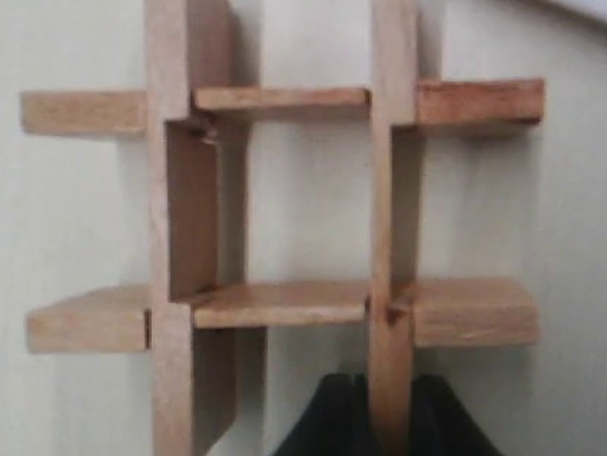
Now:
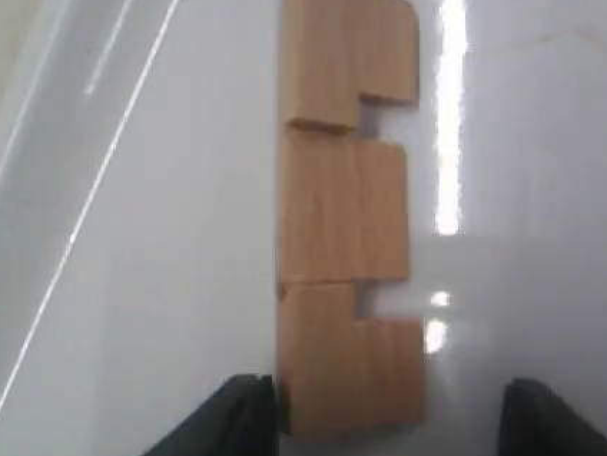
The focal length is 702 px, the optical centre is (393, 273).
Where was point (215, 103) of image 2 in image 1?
out of view
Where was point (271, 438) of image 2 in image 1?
on the gripper
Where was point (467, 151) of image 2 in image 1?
out of view
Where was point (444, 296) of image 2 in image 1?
out of view
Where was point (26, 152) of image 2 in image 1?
out of view
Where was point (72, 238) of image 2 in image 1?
out of view
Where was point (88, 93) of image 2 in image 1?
out of view
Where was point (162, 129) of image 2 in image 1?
out of view
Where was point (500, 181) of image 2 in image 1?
out of view
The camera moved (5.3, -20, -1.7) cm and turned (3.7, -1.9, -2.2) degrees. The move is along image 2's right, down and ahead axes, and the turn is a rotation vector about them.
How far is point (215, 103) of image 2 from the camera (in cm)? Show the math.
Same point in image 1: out of view, so can't triangulate
Estimated depth ≈ 13.2 cm
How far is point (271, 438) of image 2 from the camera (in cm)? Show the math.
Same point in image 1: it moves with the camera, so can't triangulate
Estimated depth ≈ 11.9 cm
